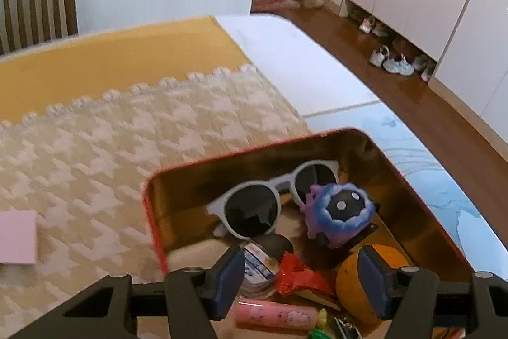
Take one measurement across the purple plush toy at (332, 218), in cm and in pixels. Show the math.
Actual size: about 4.6 cm
Edge pixels: (323, 241), (349, 183)
Size in the image = sqrt((349 - 323)^2 + (241 - 183)^2) = 64 px
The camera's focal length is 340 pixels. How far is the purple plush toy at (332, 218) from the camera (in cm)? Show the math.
Distance = focal length * actual size / size in the image = 340 * 4.6 / 64 = 24.4 cm
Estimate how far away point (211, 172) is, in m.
0.23
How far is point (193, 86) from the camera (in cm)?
37.3
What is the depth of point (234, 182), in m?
0.25
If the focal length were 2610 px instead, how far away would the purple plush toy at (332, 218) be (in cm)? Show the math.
Distance = focal length * actual size / size in the image = 2610 * 4.6 / 64 = 187.6 cm
